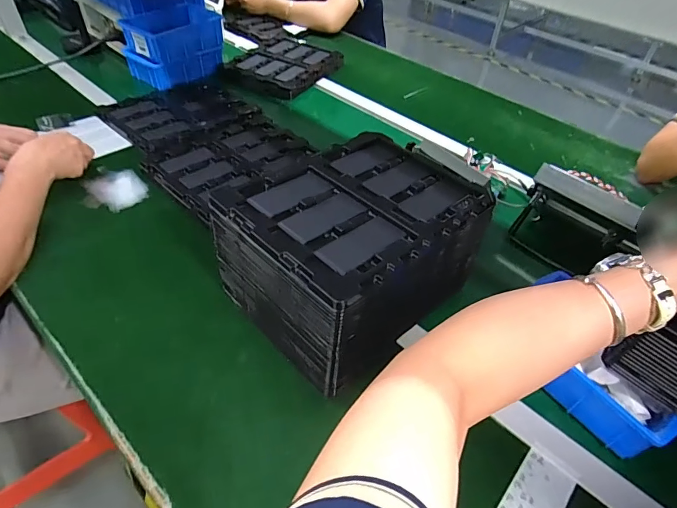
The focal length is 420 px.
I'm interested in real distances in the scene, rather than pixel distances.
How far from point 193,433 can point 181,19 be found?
993 mm

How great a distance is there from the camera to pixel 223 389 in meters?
0.484

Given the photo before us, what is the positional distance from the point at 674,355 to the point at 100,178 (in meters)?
0.835

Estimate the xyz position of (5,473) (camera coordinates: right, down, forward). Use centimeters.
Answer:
(-86.4, 57.0, 111.6)

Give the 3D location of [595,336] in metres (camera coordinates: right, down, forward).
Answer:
(0.194, 0.062, 0.308)

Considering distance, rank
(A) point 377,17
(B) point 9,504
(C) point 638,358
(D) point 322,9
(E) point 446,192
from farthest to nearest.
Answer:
(A) point 377,17
(D) point 322,9
(B) point 9,504
(E) point 446,192
(C) point 638,358

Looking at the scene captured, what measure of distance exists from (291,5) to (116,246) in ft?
3.203

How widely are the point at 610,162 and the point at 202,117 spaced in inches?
34.10

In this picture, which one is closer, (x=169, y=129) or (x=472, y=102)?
(x=169, y=129)

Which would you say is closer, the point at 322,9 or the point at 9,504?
the point at 9,504

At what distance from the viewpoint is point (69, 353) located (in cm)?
49.6

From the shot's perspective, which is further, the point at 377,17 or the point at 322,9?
the point at 377,17

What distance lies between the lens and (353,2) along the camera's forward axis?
4.181 feet

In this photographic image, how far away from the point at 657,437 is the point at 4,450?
1422mm

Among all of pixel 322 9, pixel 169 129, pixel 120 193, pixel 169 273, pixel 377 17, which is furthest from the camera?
pixel 377 17

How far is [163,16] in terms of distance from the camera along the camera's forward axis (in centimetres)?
101.2

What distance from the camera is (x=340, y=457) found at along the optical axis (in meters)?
0.209

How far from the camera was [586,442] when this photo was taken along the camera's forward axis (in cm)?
46.4

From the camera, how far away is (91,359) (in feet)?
1.623

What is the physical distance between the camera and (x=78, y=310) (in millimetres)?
542

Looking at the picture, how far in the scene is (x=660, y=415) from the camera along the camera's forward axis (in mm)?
424

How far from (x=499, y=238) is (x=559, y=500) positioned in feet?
1.247

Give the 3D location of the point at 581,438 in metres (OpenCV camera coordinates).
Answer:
(0.277, 0.209, 0.466)
